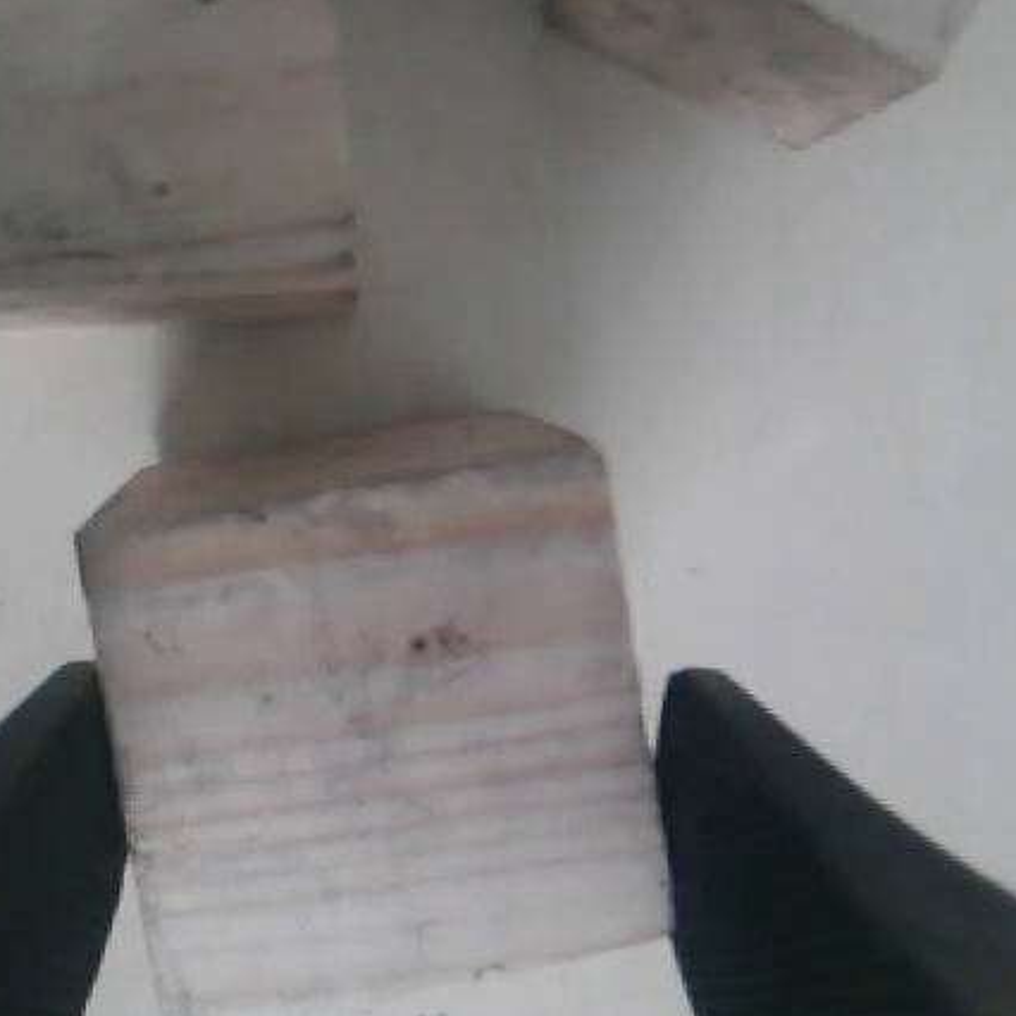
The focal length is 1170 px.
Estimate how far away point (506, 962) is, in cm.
10.9
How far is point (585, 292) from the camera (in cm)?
16.2
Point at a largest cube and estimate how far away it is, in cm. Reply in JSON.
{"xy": [368, 664], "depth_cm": 10.7}
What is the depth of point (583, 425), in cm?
16.2
